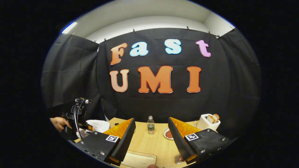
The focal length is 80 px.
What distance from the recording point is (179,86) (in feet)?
2.33

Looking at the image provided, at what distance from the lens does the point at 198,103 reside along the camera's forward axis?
67.3cm

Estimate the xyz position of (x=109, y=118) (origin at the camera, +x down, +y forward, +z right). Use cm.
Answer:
(57.4, 92.3, -61.6)

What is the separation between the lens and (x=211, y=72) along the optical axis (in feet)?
2.02

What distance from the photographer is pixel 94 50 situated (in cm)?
75.3

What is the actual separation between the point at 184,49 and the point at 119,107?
3.668ft

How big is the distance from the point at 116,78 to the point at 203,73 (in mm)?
1001

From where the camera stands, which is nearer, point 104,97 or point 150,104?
point 150,104

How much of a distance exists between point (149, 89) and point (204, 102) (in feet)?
2.13

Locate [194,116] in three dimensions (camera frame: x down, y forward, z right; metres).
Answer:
(0.405, 0.684, 0.515)

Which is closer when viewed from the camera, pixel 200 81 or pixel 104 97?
pixel 200 81

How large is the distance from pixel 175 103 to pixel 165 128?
1.000 feet

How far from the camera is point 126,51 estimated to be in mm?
799

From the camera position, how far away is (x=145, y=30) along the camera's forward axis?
2.407 feet

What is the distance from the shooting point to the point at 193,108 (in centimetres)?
68.9

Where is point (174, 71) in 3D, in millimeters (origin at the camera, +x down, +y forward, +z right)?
(-158, 710, 243)

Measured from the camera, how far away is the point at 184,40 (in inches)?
25.76

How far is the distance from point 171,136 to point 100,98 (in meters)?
1.02

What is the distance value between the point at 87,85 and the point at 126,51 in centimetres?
75.2

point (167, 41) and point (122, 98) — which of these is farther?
point (122, 98)

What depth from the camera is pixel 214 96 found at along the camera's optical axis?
0.62 metres
